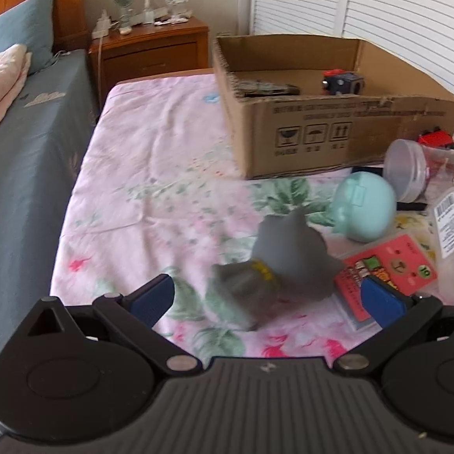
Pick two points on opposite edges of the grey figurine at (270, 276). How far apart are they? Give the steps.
Real size ≈ 6.4 cm
Edges: (229, 307), (322, 237)
Apparent size = √((322 − 229)² + (307 − 237)²) = 116 px
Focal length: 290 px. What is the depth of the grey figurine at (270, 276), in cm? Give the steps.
Distance from the camera = focal length × real size ÷ apparent size = 290 × 6.4 ÷ 116 = 16.0 cm
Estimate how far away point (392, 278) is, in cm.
18.4
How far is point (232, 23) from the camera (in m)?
1.347
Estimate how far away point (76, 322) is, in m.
0.074
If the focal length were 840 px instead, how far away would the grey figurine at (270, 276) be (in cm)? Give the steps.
Distance from the camera = focal length × real size ÷ apparent size = 840 × 6.4 ÷ 116 = 46.3 cm
